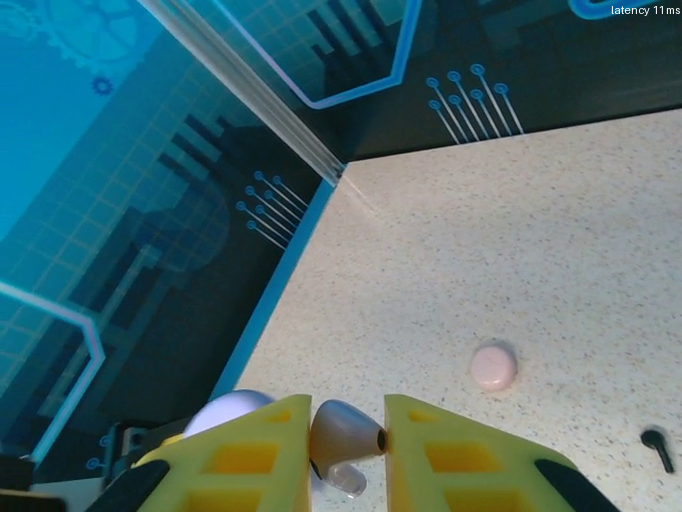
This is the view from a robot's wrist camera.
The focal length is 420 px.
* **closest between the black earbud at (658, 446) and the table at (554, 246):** the black earbud
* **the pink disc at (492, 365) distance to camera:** 446 mm
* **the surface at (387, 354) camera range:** 568 mm
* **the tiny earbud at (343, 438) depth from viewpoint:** 89 mm
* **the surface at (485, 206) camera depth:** 595 mm
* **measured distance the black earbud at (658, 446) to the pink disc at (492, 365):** 151 mm
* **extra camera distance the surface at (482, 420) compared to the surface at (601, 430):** 71 mm
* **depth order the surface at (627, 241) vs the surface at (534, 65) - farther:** the surface at (534, 65)
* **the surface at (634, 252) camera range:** 434 mm
